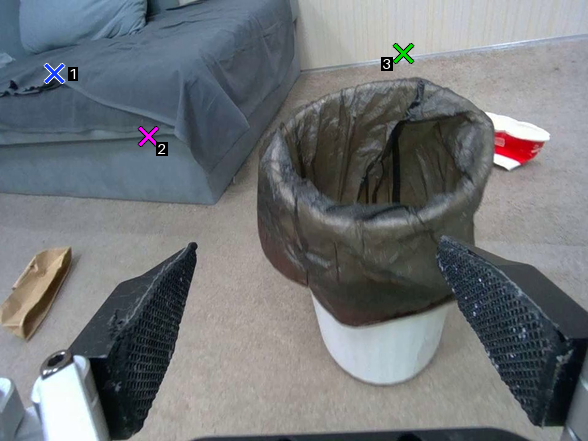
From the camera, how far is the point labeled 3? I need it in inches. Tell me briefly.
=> Around 49.1 in.
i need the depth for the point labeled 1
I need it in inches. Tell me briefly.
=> 31.9 in, roughly.
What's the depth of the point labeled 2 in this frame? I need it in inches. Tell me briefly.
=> 32.0 in from the camera.
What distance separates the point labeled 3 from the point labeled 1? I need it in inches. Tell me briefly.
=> Approximately 48.3 in.
